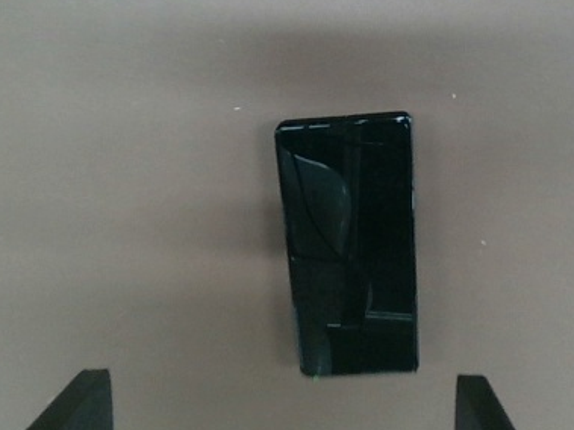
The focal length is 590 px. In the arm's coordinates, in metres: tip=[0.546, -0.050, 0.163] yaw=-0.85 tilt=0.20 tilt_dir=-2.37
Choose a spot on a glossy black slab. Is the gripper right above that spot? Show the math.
Glossy black slab: at (343, 165)
Spot straight below the gripper: (300, 195)
Offset right in the picture ≈ 0.023 m
Offset up in the picture ≈ 0.017 m
Picture right, in the arm's axes = (cos(yaw), sin(yaw)) = (cos(-0.85), sin(-0.85)) = (0.660, -0.751)
Picture up, in the arm's axes = (-sin(yaw), cos(yaw)) = (0.751, 0.660)
Move = offset right * picture right + offset up * picture up = 0.023 * (0.660, -0.751) + 0.017 * (0.751, 0.660) = (0.028, -0.006) m
New position = tip + move = (0.546, -0.050) + (0.028, -0.006) = (0.574, -0.056) m
Distance to move = sqrt(0.028^2 + (-0.006)^2) = 0.029 m
Lined up (within 0.02 m)? 0.029 >= 0.02, so no
